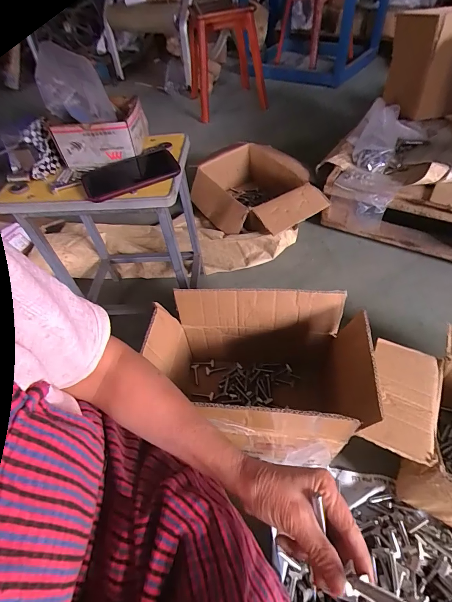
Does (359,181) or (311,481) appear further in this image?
(359,181)

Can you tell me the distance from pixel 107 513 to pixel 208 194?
97.6 cm

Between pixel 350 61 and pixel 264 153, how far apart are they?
1.692 m

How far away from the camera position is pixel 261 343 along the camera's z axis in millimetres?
787

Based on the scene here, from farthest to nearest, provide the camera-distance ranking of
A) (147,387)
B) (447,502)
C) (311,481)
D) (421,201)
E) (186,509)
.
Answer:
(421,201) → (447,502) → (147,387) → (186,509) → (311,481)

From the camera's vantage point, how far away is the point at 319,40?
2226 mm

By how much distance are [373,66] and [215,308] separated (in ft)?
7.964

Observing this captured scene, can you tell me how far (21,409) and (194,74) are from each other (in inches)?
78.73

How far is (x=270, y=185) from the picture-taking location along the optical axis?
50.34 inches

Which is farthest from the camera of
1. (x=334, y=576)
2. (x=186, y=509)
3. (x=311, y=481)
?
(x=186, y=509)

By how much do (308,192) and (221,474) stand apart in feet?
3.052

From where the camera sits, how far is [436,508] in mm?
556

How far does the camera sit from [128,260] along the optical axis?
1.013m

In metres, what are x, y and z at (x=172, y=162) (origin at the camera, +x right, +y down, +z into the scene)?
(-0.100, -0.261, 0.620)

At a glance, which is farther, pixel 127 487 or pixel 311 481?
pixel 127 487

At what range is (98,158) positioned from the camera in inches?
24.57

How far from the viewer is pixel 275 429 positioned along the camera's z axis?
55.7 cm

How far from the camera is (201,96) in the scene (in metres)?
1.826

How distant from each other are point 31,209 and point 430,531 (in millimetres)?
922

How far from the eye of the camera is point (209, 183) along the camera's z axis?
113.5cm

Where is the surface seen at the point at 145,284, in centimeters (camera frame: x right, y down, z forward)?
(-25.9, -5.3, 106.9)

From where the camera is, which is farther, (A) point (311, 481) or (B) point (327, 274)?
(B) point (327, 274)

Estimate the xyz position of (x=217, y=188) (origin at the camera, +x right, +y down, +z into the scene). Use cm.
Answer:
(-2.8, -37.9, 111.4)
